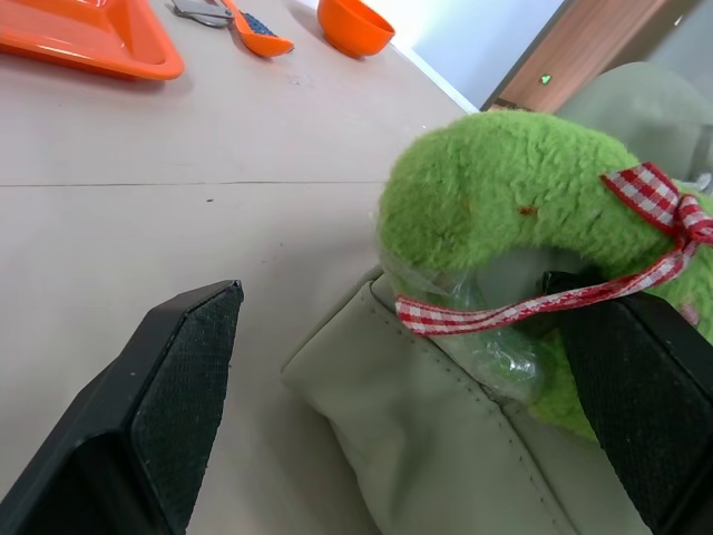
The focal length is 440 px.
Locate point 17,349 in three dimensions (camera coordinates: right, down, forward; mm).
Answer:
(-102, 25, 130)

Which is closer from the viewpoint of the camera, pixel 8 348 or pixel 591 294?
pixel 591 294

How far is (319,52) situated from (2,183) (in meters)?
0.409

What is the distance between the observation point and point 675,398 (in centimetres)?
6.3

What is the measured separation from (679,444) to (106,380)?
8.3 centimetres

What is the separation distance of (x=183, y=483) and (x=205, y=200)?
0.177m

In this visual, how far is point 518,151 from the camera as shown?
8.4cm

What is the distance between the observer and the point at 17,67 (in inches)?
8.57

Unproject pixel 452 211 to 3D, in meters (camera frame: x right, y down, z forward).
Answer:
(0.019, -0.011, 0.087)

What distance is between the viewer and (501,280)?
0.093 meters

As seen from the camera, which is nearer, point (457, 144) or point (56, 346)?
point (457, 144)

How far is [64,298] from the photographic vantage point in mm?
149

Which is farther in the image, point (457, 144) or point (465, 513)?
point (465, 513)

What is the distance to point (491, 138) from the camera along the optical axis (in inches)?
3.32

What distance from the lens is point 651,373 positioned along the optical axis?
6.8 centimetres

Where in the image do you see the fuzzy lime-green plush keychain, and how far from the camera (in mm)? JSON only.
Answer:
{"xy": [500, 188], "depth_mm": 84}

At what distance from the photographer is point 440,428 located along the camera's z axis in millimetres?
117

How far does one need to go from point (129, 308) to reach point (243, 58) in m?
0.291
